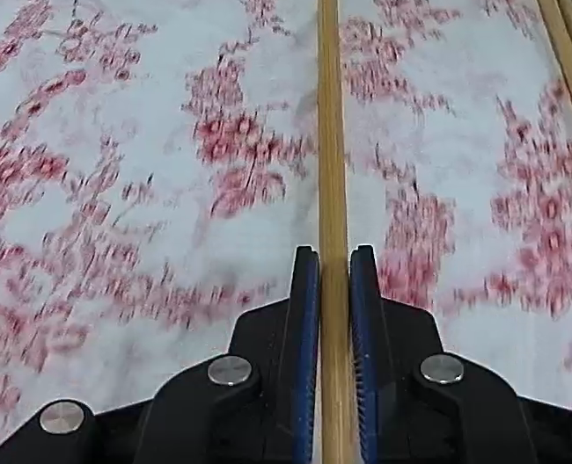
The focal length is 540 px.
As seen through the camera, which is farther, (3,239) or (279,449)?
(3,239)

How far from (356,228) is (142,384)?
67 mm

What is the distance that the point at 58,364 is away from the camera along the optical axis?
11.8 centimetres

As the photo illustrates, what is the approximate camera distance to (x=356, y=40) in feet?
0.579

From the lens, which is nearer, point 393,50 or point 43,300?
point 43,300

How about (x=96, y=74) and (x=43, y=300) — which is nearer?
(x=43, y=300)

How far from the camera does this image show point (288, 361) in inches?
3.29

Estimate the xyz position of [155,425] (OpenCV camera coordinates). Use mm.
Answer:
(-18, 27, 69)

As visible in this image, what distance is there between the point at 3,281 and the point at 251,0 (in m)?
0.128

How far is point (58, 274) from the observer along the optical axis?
0.129m

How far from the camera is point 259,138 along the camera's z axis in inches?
6.03

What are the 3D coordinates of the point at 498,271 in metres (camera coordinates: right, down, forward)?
(0.056, 0.012, 0.138)

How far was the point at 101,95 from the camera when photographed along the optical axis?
0.156m

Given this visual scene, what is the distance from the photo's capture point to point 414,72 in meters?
0.171

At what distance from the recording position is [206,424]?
0.231ft

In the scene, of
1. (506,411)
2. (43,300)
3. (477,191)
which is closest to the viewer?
(506,411)

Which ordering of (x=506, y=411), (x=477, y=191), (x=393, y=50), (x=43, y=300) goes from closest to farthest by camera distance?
(x=506, y=411) → (x=43, y=300) → (x=477, y=191) → (x=393, y=50)

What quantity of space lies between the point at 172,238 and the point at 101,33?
0.083m

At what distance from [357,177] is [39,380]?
0.099 meters

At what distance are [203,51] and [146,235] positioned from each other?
0.223 ft

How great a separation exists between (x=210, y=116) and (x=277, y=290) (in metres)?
0.057

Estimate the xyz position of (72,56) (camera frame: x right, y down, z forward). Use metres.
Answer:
(-0.072, -0.055, 0.163)

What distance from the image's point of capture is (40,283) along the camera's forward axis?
12.7 cm
